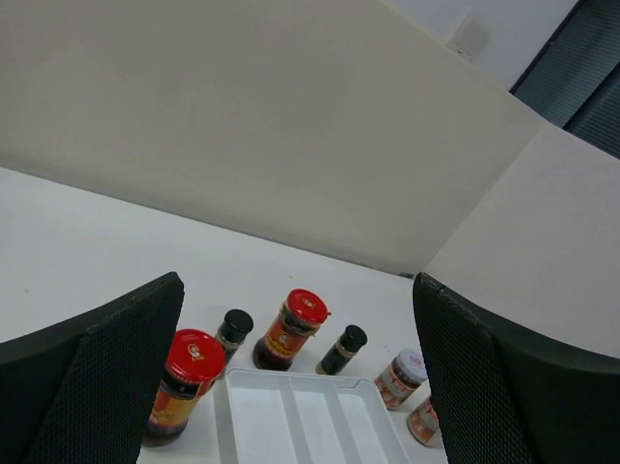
please estimate depth for the red-capped jar seen at [184, 386]
I need it in inches.
Answer:
15.4
please estimate depth for the spot at pixel [31, 264]
I need it in inches.
Answer:
21.7
please estimate depth for the spot at pixel [420, 223]
I need it in inches.
Answer:
43.9
please estimate depth for the spot at pixel [375, 2]
I need it in inches.
Answer:
28.3
